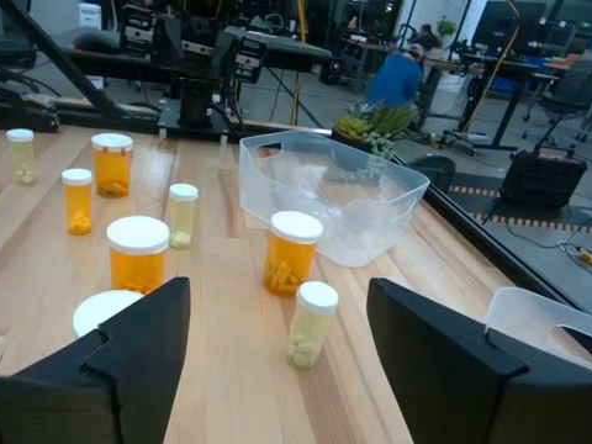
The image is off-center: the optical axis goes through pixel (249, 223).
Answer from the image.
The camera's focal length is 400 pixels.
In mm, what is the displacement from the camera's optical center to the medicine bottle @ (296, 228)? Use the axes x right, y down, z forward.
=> (42, 4, 344)
